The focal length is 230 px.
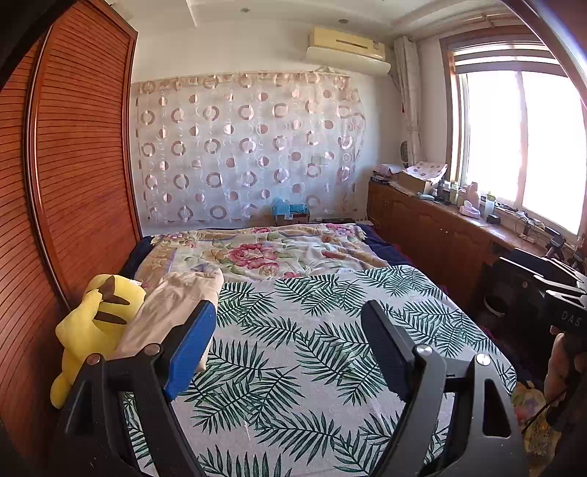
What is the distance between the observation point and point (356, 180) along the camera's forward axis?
2.233 metres

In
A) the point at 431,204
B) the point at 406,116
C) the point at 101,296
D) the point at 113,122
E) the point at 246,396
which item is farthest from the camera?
the point at 406,116

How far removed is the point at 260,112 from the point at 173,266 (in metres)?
1.573

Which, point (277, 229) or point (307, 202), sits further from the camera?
point (307, 202)

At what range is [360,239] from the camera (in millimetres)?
1422

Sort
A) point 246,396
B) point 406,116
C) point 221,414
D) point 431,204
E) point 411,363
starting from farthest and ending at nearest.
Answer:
point 406,116, point 431,204, point 246,396, point 221,414, point 411,363

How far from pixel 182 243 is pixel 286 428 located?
1231mm

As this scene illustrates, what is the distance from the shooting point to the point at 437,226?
1.414 metres

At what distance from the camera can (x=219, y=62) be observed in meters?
1.508

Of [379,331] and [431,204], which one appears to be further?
[431,204]

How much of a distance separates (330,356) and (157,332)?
11.71 inches

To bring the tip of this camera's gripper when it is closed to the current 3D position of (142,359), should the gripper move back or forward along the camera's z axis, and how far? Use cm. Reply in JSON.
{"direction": "back", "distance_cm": 6.5}

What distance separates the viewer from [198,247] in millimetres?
1259

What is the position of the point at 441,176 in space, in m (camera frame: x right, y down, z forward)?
(1.360, -0.627, 1.603)

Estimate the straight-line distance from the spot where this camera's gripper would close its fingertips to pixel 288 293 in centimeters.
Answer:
36.9

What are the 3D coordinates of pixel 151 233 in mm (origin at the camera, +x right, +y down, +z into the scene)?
(-1395, -139, 2030)

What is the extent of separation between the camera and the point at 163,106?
156.8 centimetres

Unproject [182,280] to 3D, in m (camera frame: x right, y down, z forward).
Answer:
(-0.236, 0.073, 0.467)

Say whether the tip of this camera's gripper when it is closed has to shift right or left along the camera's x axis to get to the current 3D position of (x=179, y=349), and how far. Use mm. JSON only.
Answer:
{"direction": "left", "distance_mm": 42}

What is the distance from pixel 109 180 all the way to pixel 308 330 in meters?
1.078

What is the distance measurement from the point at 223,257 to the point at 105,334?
825mm

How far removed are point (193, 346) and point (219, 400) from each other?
24.8cm

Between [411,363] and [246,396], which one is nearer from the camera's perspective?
[411,363]

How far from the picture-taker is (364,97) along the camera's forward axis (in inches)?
73.88

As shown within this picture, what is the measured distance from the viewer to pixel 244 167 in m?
1.983

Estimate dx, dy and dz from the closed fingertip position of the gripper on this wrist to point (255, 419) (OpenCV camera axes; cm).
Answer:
(-4.3, 19.3, 10.4)

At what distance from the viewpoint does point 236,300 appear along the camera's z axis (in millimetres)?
467
